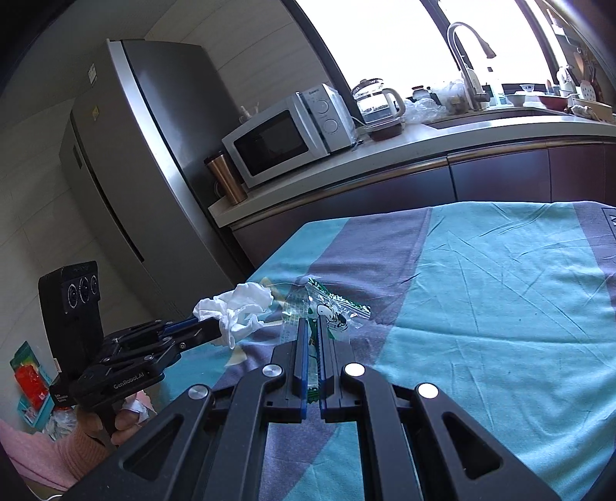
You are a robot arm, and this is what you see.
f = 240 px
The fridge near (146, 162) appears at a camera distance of 0.601 metres.
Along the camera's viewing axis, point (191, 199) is 0.721 metres out.
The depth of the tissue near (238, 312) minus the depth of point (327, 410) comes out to 0.117 metres.
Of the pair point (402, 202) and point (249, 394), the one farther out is point (402, 202).
